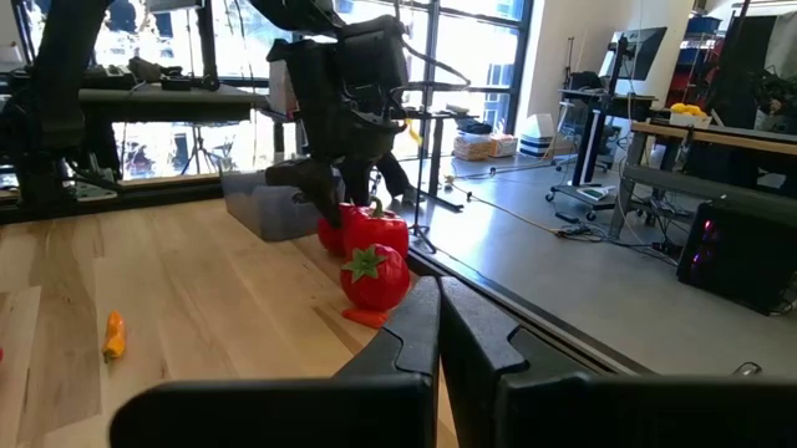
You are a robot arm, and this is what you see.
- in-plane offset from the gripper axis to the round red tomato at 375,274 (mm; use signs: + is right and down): -41, 123
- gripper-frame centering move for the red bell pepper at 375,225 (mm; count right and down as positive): -46, 101
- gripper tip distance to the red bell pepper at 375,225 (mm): 341
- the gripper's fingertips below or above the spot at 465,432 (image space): above
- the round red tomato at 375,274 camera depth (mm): 386
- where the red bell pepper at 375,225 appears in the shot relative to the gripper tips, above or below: above
